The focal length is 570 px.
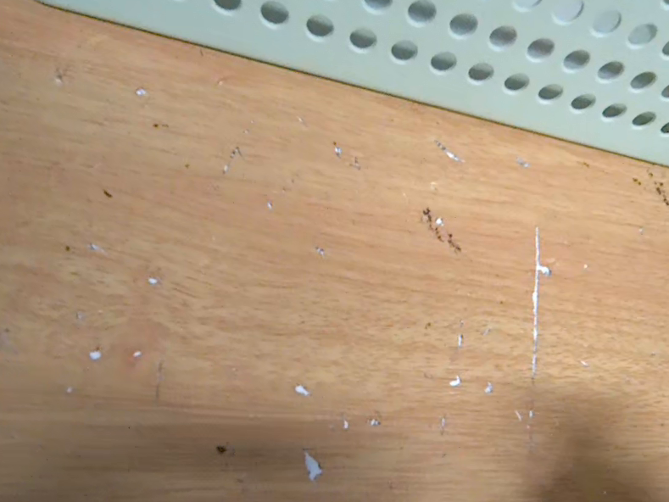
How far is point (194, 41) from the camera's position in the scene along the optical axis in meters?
0.210

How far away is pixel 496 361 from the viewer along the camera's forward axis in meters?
0.187

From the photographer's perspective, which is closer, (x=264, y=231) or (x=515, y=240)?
(x=264, y=231)

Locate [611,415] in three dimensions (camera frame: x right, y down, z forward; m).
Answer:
(0.098, 0.055, 0.189)

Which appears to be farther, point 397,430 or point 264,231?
point 264,231

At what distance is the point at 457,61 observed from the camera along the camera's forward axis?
210 millimetres

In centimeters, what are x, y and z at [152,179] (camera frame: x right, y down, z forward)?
(-5.5, -1.9, 18.6)

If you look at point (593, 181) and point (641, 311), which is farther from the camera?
point (593, 181)

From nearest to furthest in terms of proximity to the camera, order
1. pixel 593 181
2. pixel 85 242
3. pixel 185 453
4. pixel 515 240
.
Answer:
pixel 185 453 → pixel 85 242 → pixel 515 240 → pixel 593 181

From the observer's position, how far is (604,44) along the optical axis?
20.0cm

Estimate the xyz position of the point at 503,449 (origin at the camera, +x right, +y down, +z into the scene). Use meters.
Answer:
(0.054, 0.059, 0.172)

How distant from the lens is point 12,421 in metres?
0.141

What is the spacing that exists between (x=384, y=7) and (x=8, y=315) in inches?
5.49

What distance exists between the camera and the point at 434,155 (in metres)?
0.223

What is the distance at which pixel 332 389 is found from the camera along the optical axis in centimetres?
16.7

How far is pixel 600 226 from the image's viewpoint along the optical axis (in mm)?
231

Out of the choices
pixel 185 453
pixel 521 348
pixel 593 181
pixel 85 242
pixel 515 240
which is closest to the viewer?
pixel 185 453

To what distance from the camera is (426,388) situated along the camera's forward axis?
6.89 inches

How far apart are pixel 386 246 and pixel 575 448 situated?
0.090m

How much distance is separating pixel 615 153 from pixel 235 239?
171 millimetres

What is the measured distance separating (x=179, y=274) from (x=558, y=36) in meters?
0.142

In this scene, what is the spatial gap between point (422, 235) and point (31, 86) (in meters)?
0.129

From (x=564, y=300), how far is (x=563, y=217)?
0.036m
